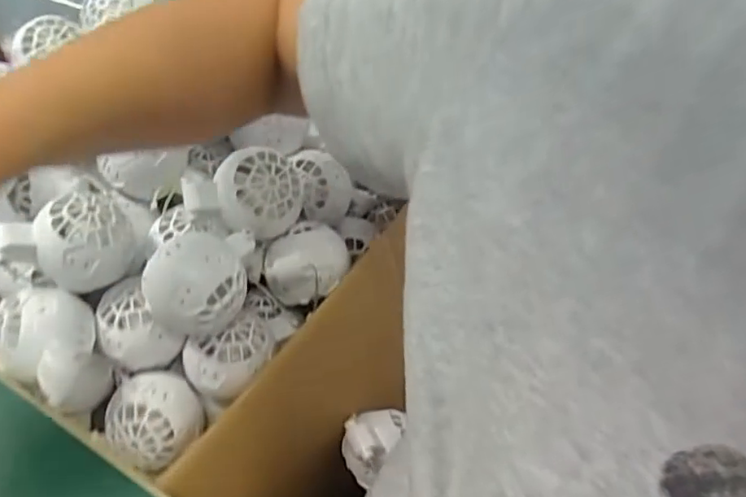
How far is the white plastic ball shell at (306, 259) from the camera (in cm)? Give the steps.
Edges: (263, 264), (350, 264)
True size ≈ 6.2 cm
Size in pixels = 350 - 263 = 87 px
Focal length ≈ 580 px
Depth = focal length × true size / size in pixels = 580 × 6.2 / 87 = 41.3 cm
